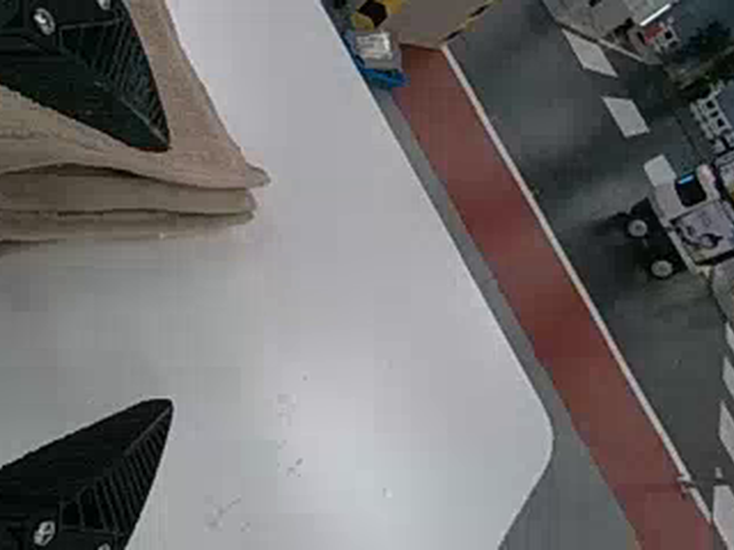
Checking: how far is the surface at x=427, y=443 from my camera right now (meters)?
Depth: 0.356 m.
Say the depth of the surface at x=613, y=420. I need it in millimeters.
Roughly 2514 mm.
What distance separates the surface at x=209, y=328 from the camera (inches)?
Roughly 11.0 in from the viewpoint.
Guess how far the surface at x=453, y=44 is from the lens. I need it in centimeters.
It's about 318.3 cm away.
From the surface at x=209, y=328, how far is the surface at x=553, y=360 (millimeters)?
Estimated: 2310 mm.
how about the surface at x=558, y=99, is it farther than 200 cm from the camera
Yes.
